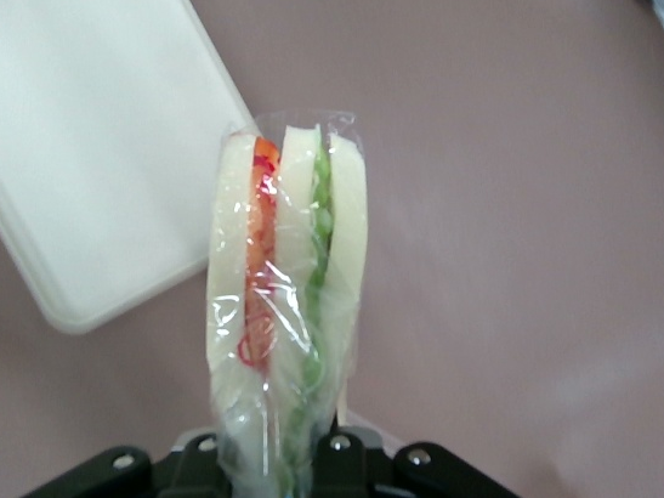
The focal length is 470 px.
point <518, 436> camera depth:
46 cm
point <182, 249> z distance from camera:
44 cm
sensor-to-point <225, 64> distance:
43 cm
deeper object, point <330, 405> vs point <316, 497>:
Point <330, 405>
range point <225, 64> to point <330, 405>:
39 cm
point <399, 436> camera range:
46 cm
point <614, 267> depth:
44 cm
